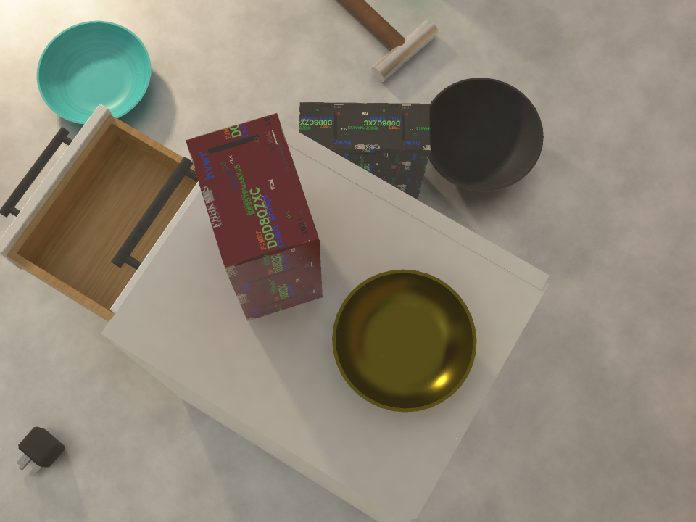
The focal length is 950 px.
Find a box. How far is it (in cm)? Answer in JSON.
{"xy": [259, 215], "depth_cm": 65.8}
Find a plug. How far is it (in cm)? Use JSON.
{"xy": [39, 449], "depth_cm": 118.1}
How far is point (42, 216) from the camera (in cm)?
105.0
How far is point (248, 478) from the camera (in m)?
1.22
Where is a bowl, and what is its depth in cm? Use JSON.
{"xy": [483, 134], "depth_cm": 134.3}
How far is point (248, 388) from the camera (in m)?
0.80
